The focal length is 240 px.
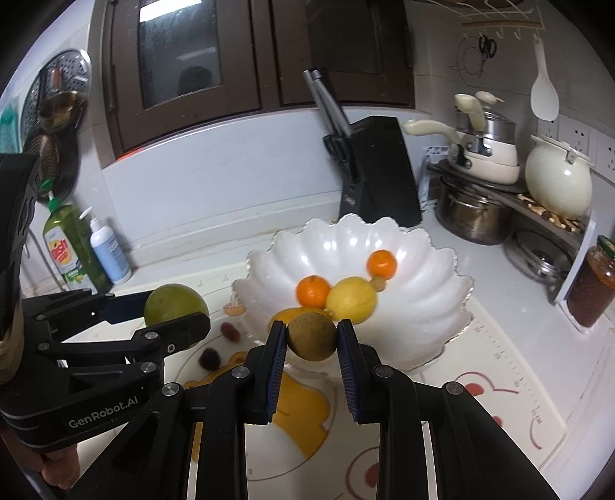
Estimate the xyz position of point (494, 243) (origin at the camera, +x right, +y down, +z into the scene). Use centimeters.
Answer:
(39.9, -4.6, 40.0)

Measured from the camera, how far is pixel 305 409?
21.0cm

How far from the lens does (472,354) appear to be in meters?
0.228

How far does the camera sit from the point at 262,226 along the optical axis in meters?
0.502

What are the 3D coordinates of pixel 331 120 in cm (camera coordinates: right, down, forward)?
(3.6, -25.0, 35.6)

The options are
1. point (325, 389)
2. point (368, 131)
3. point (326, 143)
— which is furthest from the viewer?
point (326, 143)

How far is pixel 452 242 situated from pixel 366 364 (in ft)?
1.468

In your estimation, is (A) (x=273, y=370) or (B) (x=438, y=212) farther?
(B) (x=438, y=212)

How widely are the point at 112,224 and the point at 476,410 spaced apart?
24.91 inches

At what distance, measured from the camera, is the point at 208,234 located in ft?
1.559

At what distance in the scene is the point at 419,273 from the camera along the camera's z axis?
0.322m

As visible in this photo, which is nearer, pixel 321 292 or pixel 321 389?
pixel 321 389

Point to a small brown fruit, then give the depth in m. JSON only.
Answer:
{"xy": [312, 337], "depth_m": 0.110}

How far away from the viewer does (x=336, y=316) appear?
0.258 m

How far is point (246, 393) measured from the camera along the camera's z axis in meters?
0.069

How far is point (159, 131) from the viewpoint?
0.384 meters

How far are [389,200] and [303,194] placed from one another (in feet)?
0.615

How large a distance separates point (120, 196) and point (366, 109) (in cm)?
57.2
